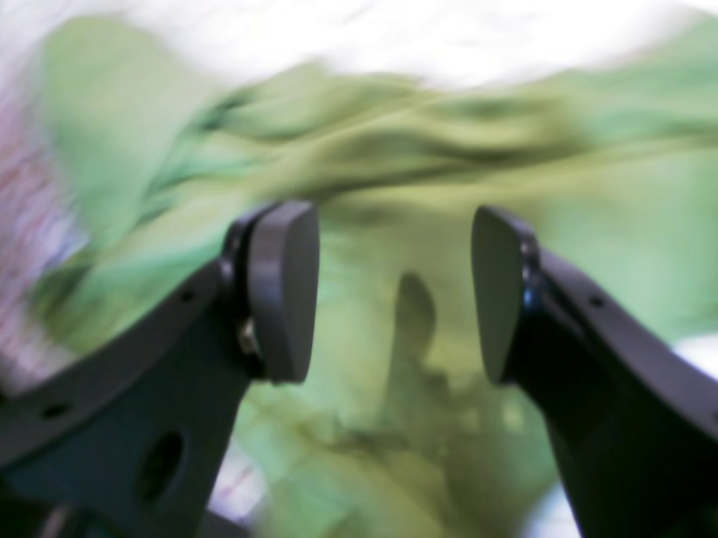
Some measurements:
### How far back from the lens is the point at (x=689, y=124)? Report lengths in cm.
around 16.9 centimeters

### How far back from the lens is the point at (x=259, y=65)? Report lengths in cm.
around 28.2 centimeters

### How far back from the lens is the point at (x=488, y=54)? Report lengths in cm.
around 21.2 centimeters

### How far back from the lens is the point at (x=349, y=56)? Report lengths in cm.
around 25.0 centimeters

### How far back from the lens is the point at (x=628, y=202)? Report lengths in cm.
around 15.9 centimeters

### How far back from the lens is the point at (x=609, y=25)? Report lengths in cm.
around 18.6 centimeters

